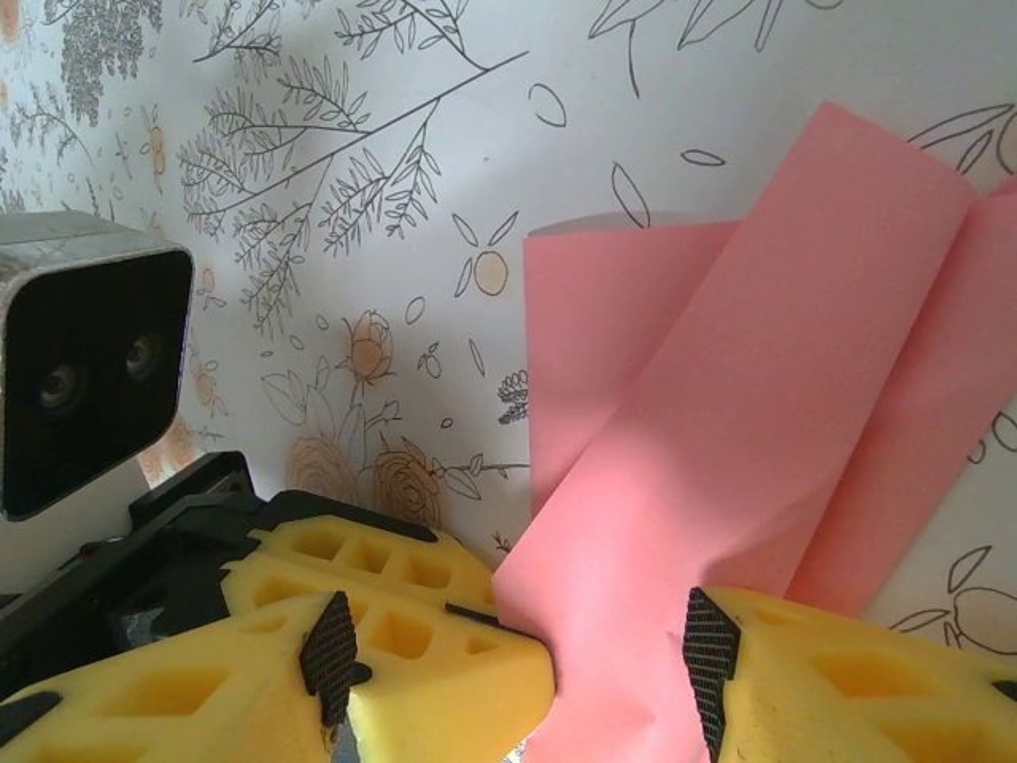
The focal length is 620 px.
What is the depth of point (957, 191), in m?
0.076
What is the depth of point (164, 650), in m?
0.072
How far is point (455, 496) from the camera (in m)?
0.148
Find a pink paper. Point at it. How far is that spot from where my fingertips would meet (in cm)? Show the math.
Where the fingertips would meet: pixel (521, 617), depth ~ 9.3 cm
Pink paper: pixel (704, 484), depth ~ 9.8 cm
Forward = object depth - fingertip depth = 9.8 - 9.3 = 0.5 cm
Right of the fingertips ~ 2.9 cm
Down from the fingertips ~ -1.9 cm
Straight-line distance = sqrt(forward**2 + right**2 + down**2) = sqrt(0.5**2 + 2.9**2 + (-1.9)**2) = 3.5 cm
